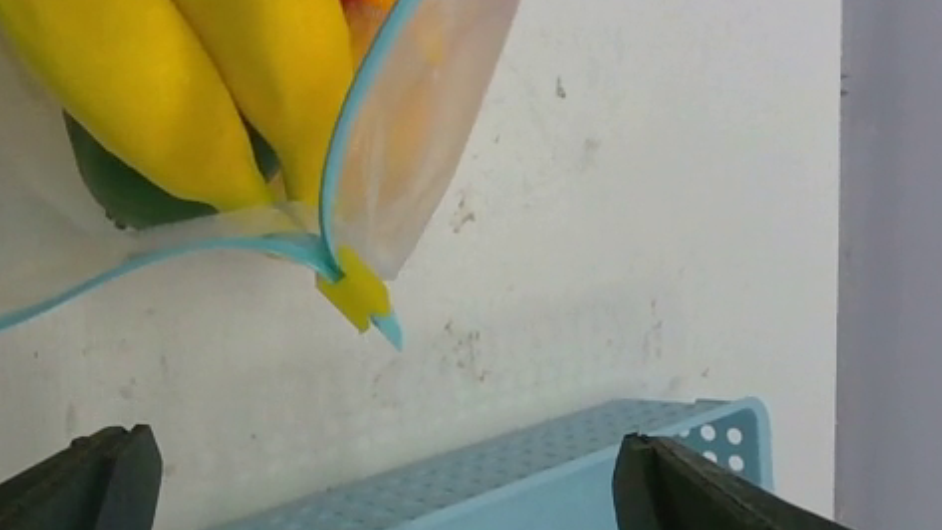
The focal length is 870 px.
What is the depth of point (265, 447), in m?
0.376
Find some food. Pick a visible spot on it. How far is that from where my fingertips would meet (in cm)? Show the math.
Where the fingertips would meet: at (382, 450), depth ≈ 14.9 cm
Food: at (98, 30), depth ≈ 18.1 cm
Forward = object depth - fingertip depth = 18.1 - 14.9 = 3.2 cm
Right of the fingertips ≈ -6.0 cm
Down from the fingertips ≈ -8.4 cm
Straight-line distance = sqrt(forward^2 + right^2 + down^2) = sqrt(3.2^2 + (-6.0)^2 + (-8.4)^2) = 10.8 cm
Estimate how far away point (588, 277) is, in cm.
48.3
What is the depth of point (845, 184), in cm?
66.0
